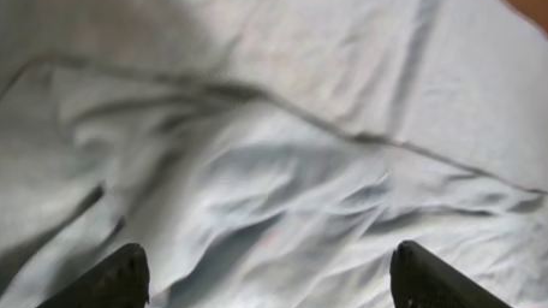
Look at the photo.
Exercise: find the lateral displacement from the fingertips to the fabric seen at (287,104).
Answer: right 1.0 cm
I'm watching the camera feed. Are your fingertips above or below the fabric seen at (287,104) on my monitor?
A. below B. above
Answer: A
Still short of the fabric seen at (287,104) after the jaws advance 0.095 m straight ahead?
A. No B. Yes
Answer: B
